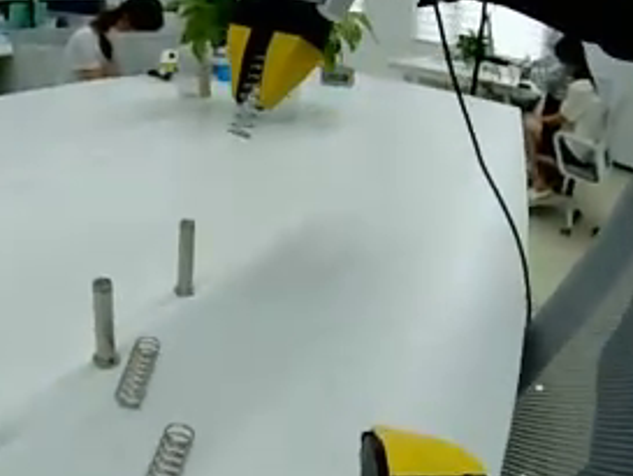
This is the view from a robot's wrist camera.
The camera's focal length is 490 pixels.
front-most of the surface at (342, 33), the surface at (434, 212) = The surface at (434, 212)
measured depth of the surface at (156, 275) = 379 mm
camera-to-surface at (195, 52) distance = 1000 mm
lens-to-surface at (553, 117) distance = 2822 mm
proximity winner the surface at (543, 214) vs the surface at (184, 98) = The surface at (184, 98)
